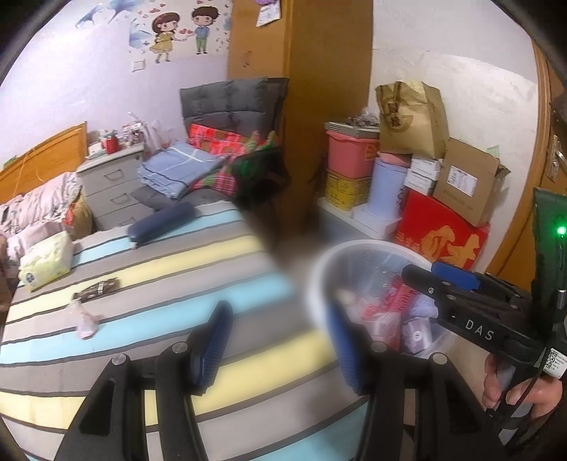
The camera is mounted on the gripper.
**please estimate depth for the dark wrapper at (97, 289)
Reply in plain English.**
I'd estimate 237 mm.

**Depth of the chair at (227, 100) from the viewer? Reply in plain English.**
About 653 mm.

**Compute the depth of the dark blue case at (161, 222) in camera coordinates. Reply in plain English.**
Looks like 360 mm.

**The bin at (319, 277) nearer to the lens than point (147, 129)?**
yes

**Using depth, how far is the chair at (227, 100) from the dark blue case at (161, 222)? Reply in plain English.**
Around 576 mm.

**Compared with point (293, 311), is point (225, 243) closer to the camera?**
no

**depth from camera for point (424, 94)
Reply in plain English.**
Roughly 497 mm.

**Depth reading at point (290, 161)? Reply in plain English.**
The depth is 962 mm.

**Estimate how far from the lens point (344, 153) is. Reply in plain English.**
Roughly 889 mm from the viewpoint.

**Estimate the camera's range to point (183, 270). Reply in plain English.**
About 296 mm from the camera.

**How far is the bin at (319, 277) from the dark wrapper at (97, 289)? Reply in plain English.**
Close to 333 mm.

